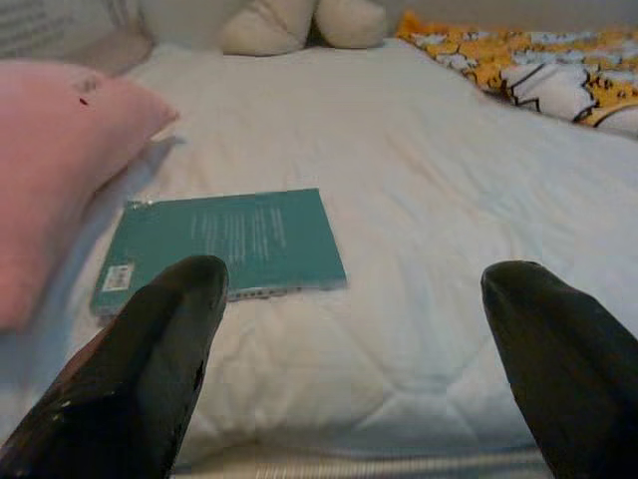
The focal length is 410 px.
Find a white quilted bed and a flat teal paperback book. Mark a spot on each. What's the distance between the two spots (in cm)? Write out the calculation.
White quilted bed: at (419, 219), depth ≈ 45.8 cm
Flat teal paperback book: at (224, 243), depth ≈ 41.4 cm
Difference across the image ≈ 21.1 cm
Depth difference = 45.8 - 41.4 = 4.4 cm
Straight-line distance = √(difference across the image² + depth difference²) = √(21.1² + 4.4²) = 21.6 cm
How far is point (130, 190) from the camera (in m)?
0.511
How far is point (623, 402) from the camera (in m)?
0.057
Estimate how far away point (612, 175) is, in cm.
53.4
